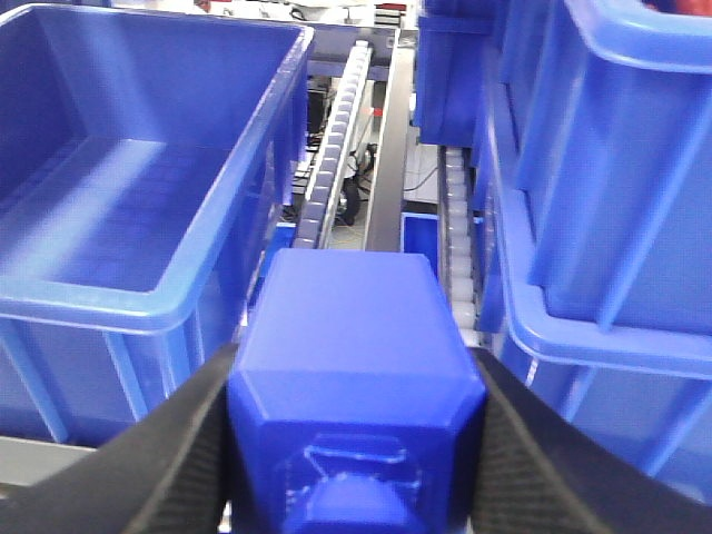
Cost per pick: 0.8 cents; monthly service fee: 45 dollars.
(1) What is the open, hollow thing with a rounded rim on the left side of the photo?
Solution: It is a blue plastic bin that looks empty.
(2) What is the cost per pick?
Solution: 0.8 cents
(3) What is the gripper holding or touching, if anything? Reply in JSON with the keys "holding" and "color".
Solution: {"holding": "a faceted object between the gripper's dark fingers", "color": "blue"}
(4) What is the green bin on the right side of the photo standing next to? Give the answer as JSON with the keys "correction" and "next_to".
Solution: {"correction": "the bin on the right is blue, not green", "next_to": "a metal rail or roller track"}
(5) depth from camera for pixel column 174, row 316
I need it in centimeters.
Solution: 29.9 centimetres
